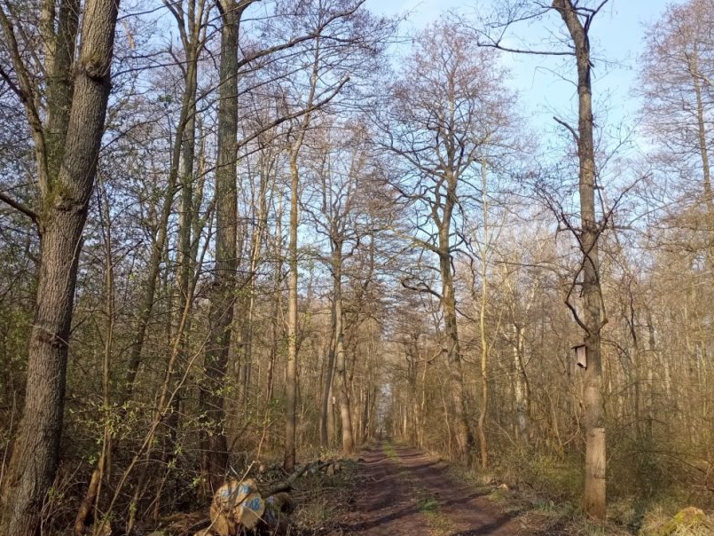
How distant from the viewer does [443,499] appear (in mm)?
12465

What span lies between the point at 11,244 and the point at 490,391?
1860 centimetres

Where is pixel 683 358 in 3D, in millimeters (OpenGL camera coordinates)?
(8286, -2309, -14845)

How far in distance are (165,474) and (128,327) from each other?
174 centimetres

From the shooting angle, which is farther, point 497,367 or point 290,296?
point 497,367

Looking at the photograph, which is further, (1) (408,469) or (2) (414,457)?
(2) (414,457)

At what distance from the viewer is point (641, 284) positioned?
52.6 ft

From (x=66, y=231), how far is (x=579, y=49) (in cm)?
944

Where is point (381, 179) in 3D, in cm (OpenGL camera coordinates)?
(90, 317, -2133)

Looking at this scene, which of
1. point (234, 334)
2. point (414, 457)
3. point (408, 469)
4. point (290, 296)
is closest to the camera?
point (234, 334)

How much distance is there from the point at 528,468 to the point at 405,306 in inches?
448

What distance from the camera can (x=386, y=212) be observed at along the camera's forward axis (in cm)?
2160

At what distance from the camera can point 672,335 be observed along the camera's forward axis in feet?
59.6

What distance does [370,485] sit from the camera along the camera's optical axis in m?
15.2

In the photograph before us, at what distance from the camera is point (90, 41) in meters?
5.18

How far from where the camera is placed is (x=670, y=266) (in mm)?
15194

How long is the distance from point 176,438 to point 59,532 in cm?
136

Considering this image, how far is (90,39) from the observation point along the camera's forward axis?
204 inches

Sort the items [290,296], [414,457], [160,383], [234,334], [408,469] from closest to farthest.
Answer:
[160,383] → [234,334] → [290,296] → [408,469] → [414,457]

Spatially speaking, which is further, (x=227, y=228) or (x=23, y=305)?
(x=227, y=228)

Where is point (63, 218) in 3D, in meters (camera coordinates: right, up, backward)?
(-2.47, 0.41, -5.05)

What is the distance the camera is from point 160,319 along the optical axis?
21.7 ft

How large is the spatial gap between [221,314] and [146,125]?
251 cm
